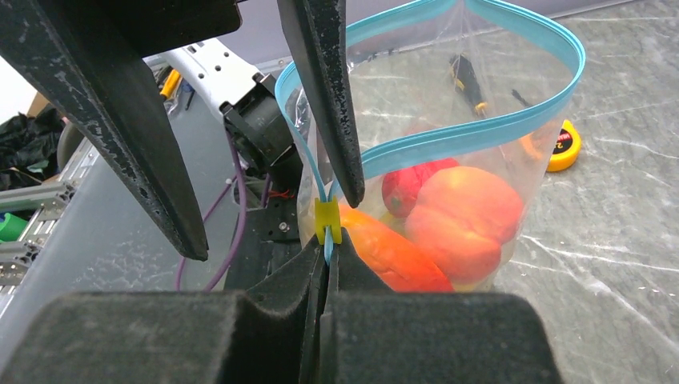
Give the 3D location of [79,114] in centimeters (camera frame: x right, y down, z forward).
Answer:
(-5.8, -1.7, 7.5)

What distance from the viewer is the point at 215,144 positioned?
0.581 metres

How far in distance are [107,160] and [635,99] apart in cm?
50.5

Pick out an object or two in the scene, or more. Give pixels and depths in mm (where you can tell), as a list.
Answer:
- yellow tape measure [564, 147]
- yellow slider [327, 220]: 118 mm

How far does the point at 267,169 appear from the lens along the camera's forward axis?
41.5cm

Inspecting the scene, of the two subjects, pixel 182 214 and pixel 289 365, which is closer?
pixel 289 365

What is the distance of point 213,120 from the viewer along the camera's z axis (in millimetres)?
623

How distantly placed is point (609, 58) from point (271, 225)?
0.479 metres

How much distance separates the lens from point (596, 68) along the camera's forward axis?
433mm

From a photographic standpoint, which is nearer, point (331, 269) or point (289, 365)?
point (289, 365)

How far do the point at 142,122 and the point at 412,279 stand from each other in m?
0.149

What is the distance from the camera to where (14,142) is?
1906mm

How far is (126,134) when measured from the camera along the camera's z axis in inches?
3.13

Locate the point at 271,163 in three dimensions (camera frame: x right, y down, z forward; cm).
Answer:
(-8.1, -2.9, 37.9)

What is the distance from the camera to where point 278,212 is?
0.449 metres

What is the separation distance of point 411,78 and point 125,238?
0.498 metres

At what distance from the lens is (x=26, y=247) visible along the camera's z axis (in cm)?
55.5

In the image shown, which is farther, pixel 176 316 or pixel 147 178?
pixel 147 178
